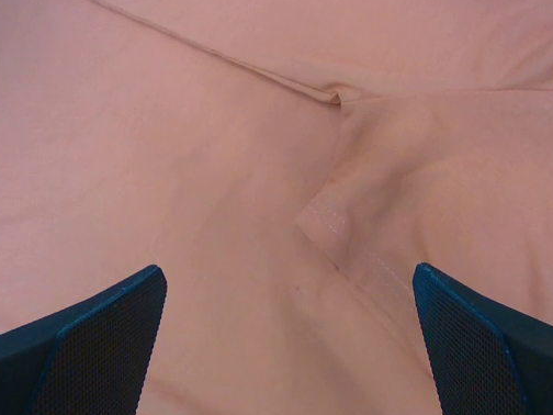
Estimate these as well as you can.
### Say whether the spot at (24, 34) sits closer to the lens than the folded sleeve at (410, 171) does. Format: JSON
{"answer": false}

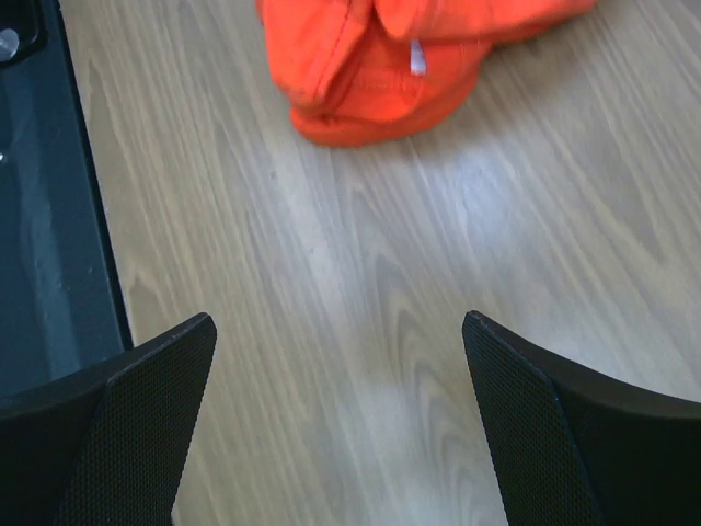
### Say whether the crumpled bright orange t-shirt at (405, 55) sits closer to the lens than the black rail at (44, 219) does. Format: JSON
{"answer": true}

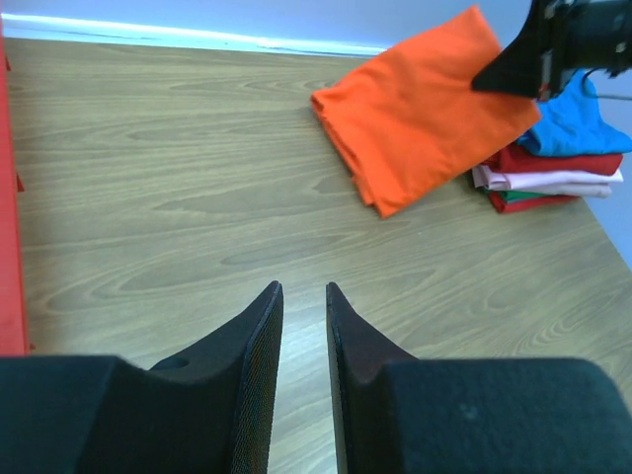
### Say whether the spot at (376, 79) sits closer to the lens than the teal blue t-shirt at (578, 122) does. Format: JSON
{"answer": true}

